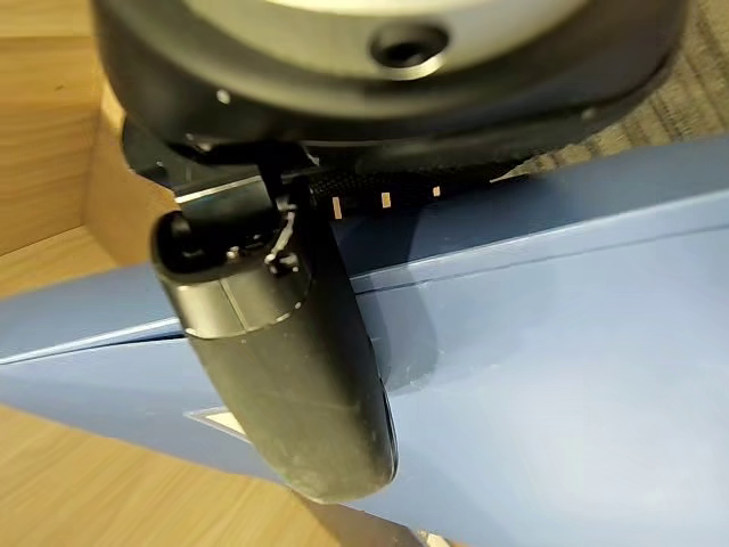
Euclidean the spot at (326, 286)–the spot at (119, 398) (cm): 11
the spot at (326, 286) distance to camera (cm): 6
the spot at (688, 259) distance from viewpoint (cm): 8
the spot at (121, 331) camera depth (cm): 10
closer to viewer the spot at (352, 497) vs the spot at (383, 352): spot at (352, 497)
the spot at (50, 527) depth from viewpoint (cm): 39
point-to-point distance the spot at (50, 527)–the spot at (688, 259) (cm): 60
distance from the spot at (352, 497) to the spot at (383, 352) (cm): 4
